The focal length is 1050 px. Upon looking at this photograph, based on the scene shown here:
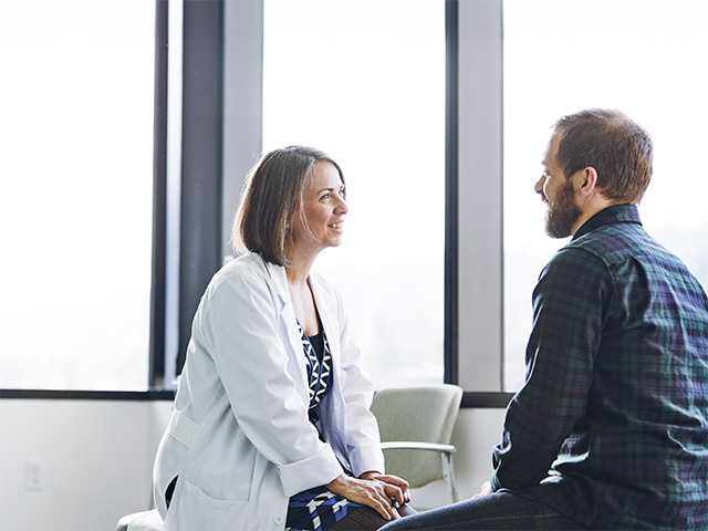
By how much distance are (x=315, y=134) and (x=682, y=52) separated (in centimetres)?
138

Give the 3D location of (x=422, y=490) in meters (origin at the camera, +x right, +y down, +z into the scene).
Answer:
(0.24, 0.80, 3.74)

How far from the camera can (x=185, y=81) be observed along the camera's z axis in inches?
162

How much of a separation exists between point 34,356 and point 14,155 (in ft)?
2.54

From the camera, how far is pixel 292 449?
215 centimetres

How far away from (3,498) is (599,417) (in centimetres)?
271

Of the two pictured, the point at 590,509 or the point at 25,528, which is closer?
the point at 590,509

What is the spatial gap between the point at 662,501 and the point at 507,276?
2.12 m

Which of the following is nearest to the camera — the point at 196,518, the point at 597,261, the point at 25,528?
the point at 597,261

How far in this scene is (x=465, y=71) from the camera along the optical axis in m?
3.89

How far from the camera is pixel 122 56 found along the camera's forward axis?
4.04m

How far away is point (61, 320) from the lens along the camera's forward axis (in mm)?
3984

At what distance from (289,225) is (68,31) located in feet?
6.82

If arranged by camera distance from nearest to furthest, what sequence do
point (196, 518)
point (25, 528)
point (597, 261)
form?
1. point (597, 261)
2. point (196, 518)
3. point (25, 528)

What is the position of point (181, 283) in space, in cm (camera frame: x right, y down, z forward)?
(-67, 7, 409)

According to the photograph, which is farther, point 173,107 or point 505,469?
point 173,107

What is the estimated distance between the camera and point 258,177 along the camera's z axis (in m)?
2.39

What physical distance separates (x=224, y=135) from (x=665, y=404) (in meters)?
2.63

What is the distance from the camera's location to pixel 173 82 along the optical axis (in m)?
4.03

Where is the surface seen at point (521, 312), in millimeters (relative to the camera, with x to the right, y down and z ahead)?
(615, 172, 3857)

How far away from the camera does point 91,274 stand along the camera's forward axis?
13.1ft

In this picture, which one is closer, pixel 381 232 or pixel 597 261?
pixel 597 261

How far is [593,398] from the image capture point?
185 centimetres
